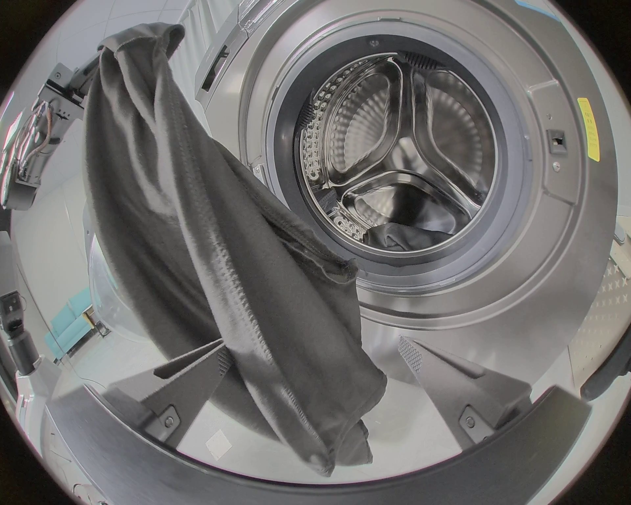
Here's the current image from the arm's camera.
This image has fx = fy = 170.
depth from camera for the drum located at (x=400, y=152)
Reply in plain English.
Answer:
That's 36 centimetres.
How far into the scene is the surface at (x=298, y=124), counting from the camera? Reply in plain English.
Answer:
Maybe 24 centimetres.
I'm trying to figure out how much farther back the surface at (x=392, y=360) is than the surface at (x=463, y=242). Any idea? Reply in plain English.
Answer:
by 13 centimetres
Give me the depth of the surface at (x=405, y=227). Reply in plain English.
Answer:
36 centimetres.
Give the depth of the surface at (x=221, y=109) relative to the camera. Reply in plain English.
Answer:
Close to 25 centimetres.
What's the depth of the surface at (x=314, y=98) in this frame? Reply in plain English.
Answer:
Depth: 21 centimetres.
